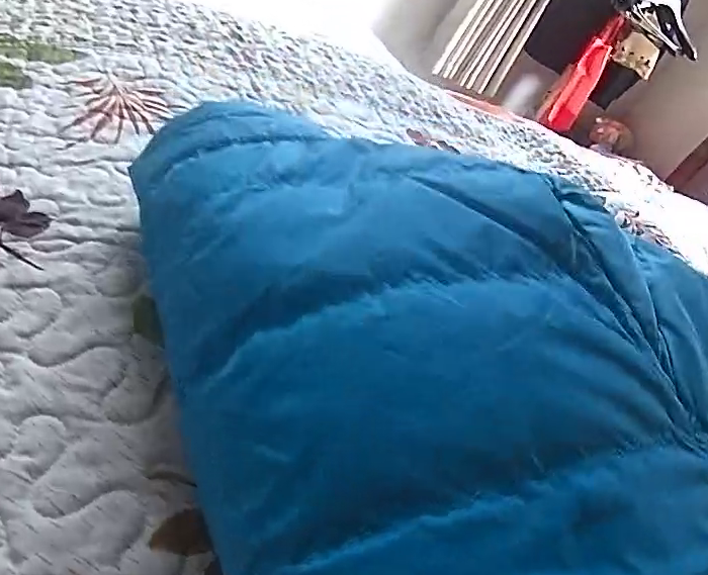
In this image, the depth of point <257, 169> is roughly 236 millimeters.
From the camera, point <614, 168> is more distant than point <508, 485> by 2089 millimeters.
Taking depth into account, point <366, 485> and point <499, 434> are 36 millimeters apart.
